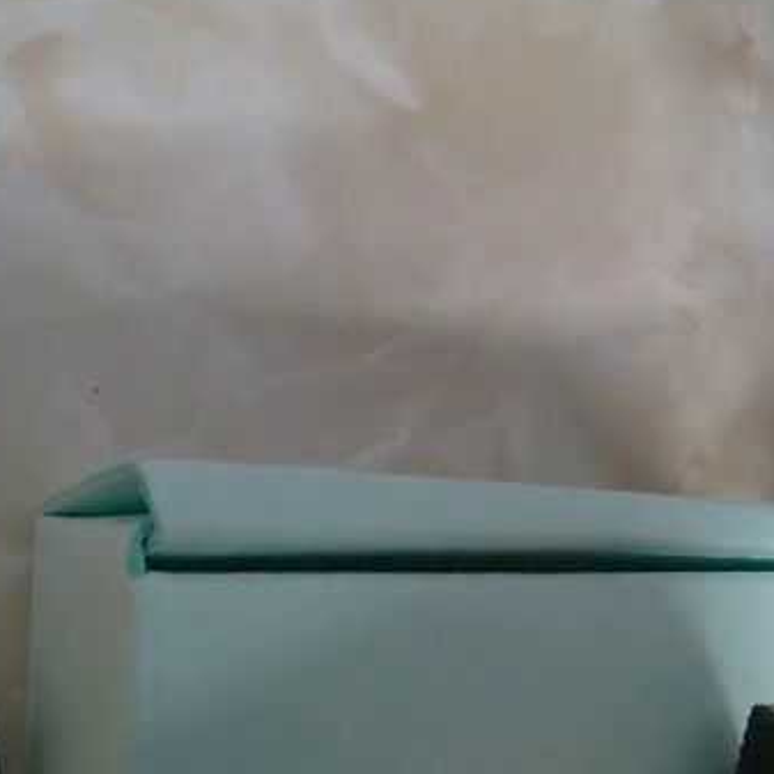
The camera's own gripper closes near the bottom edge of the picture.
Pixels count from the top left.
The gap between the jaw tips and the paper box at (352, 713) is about 0.023 metres.
